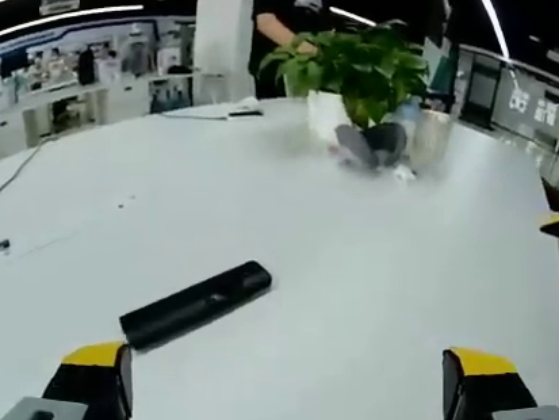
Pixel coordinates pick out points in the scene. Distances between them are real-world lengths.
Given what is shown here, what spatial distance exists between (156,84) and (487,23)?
5.18 metres

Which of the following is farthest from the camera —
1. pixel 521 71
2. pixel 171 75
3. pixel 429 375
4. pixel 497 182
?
pixel 521 71

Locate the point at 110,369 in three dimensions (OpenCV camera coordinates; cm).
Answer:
(-5.9, 5.5, 7.5)

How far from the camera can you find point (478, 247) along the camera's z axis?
1.150 feet

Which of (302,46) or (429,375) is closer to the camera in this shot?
(429,375)

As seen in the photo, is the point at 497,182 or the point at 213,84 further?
the point at 213,84

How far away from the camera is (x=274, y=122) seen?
832 mm

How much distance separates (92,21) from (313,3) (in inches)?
193.75

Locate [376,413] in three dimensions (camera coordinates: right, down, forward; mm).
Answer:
(71, 154, 166)

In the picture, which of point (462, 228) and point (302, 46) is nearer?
point (462, 228)

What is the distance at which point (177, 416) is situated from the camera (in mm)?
157

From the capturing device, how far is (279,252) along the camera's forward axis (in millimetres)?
328

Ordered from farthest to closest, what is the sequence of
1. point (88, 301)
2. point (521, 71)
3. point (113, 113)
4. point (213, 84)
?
1. point (521, 71)
2. point (213, 84)
3. point (113, 113)
4. point (88, 301)

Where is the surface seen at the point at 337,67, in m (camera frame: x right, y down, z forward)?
(0.119, -0.299, 0.536)

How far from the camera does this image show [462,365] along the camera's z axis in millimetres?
72

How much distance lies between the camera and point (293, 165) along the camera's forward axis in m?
0.55

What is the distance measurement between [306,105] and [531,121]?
5.72 metres

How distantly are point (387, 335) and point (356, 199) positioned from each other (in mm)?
257

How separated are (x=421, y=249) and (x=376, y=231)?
0.222 ft

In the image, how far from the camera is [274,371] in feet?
0.66

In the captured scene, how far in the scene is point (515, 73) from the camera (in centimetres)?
375.0

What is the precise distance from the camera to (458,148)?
2.692 feet

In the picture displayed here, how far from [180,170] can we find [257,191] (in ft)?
0.55
